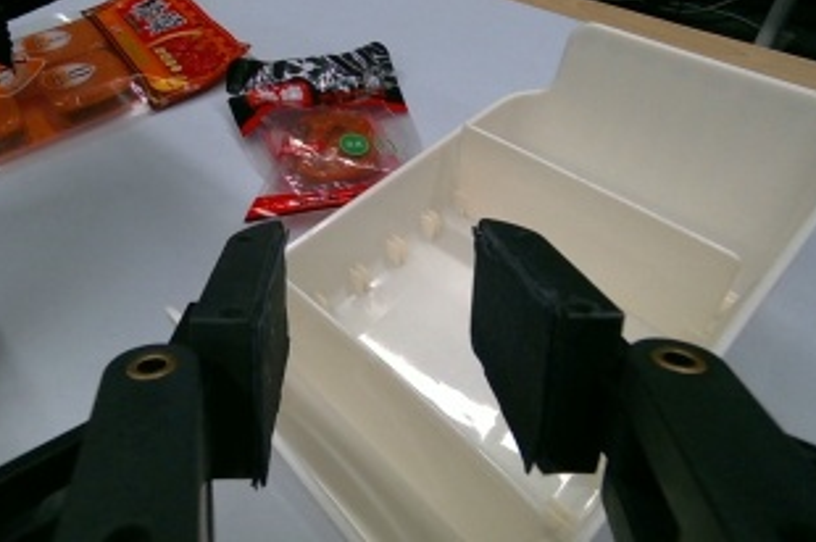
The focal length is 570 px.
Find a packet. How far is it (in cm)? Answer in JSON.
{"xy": [317, 106], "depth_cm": 37.2}
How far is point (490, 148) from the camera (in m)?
0.267
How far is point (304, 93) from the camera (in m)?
0.390
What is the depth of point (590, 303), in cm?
7.2
